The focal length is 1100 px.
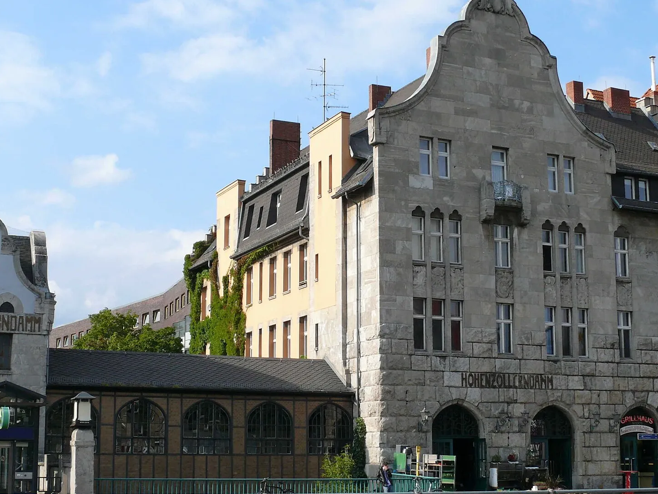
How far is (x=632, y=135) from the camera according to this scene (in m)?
52.9

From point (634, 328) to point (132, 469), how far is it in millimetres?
21955

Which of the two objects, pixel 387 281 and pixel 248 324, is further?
pixel 248 324

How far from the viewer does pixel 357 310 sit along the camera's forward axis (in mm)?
43155

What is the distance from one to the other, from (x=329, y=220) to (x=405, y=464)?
11.2 meters

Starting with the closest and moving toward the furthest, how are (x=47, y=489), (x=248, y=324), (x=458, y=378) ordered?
(x=47, y=489) < (x=458, y=378) < (x=248, y=324)

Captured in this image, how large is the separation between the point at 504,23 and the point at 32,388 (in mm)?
23942

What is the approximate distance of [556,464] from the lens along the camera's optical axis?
1776 inches

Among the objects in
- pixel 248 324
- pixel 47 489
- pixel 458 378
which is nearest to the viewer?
pixel 47 489

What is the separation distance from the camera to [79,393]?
35.1 meters

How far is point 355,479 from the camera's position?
122 ft

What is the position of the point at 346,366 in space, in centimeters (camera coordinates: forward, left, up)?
(4366, -69, -474)

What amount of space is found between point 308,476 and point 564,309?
42.2 ft

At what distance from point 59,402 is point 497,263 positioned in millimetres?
17906

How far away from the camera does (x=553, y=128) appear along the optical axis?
152 ft

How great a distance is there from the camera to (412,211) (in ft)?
140

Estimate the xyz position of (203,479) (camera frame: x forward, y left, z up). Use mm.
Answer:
(35497, 4025, -7463)

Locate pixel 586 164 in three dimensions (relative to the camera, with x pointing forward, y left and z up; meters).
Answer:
(47.02, -11.02, 3.52)

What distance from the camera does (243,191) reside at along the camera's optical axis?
190 ft

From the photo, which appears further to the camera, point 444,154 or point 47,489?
point 444,154

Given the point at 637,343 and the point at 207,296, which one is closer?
the point at 637,343

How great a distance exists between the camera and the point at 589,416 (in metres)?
45.1

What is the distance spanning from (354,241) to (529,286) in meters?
7.50
